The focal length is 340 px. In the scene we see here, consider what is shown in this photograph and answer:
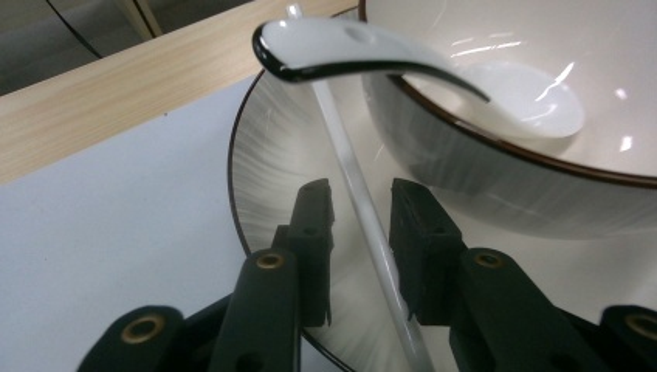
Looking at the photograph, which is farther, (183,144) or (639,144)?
(183,144)

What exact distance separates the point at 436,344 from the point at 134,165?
147 millimetres

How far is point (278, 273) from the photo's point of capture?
0.214ft

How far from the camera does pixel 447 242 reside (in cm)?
7.0

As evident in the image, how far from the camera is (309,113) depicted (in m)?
0.15

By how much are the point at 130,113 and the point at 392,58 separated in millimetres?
191

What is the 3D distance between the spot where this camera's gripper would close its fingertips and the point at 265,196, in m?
0.03

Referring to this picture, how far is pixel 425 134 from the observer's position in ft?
0.25

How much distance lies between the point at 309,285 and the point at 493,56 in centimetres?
12.2

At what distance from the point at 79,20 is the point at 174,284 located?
5.713 ft

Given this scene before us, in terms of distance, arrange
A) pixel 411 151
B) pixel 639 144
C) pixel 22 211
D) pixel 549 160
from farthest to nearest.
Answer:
pixel 22 211 → pixel 639 144 → pixel 411 151 → pixel 549 160

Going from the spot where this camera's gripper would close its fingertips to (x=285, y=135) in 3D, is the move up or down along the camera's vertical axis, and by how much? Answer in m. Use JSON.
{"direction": "up", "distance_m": 0.029}

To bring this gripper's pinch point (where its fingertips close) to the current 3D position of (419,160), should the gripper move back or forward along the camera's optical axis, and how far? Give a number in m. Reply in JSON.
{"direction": "back", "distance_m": 0.026}

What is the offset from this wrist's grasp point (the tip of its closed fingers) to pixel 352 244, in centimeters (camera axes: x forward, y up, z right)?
(1.1, -1.4, -0.1)

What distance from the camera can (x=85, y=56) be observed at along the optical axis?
4.135 feet

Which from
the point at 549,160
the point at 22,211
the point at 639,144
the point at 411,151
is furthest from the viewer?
the point at 22,211

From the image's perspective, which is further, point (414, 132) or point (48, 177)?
point (48, 177)

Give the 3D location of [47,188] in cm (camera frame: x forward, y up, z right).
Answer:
(15.1, -0.1, -12.8)

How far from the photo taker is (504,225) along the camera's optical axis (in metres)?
0.09

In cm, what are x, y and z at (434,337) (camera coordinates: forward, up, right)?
(9.1, -4.1, 2.9)

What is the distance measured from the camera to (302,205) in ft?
0.28

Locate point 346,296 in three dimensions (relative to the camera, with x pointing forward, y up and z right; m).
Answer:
(0.112, -0.037, 0.006)

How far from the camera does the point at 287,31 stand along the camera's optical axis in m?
0.06

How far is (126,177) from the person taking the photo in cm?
15.3

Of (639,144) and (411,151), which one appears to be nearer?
(411,151)

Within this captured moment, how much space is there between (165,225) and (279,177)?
5.3 centimetres

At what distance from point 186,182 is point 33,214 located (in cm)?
6.6
